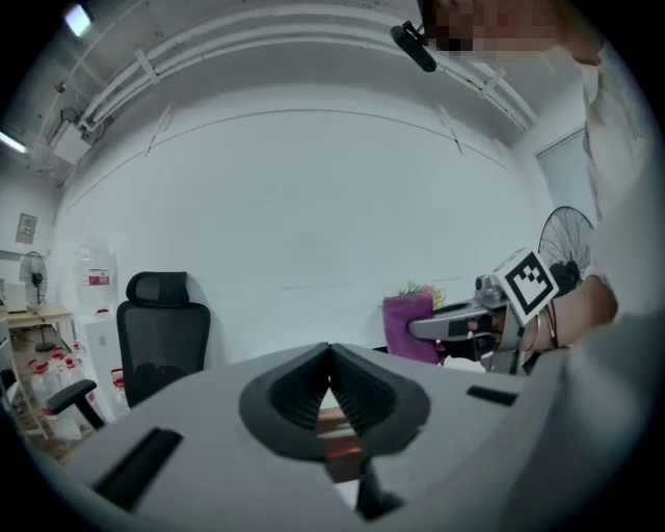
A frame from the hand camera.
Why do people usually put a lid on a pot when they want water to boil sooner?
A lid keeps heat and steam in, so the water heats up faster.

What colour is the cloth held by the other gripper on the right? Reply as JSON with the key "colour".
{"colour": "purple"}

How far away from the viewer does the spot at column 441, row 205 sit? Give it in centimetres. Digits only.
80.3

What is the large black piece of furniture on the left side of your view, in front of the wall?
It is an office chair with a headrest.

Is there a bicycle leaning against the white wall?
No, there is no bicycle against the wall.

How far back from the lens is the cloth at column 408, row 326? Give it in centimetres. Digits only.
20.2

